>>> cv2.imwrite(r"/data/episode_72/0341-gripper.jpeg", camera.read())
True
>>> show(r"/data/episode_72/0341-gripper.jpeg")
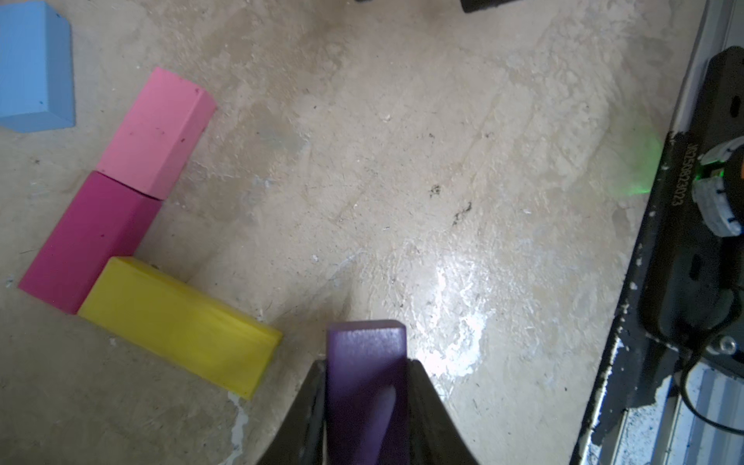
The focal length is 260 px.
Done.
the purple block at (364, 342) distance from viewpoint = 9.2 cm
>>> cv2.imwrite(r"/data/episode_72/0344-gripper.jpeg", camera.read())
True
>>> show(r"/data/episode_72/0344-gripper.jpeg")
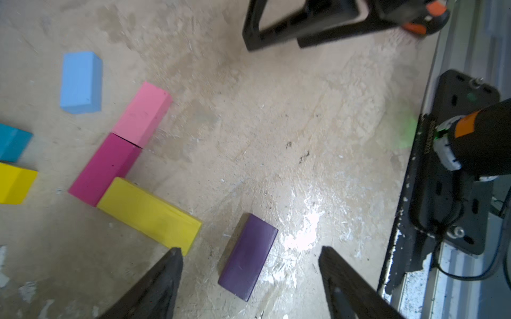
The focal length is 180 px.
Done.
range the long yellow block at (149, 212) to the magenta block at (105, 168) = 5.7 cm
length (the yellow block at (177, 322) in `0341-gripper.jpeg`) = 9.0 cm
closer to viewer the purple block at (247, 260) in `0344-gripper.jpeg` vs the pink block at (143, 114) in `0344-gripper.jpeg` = The purple block
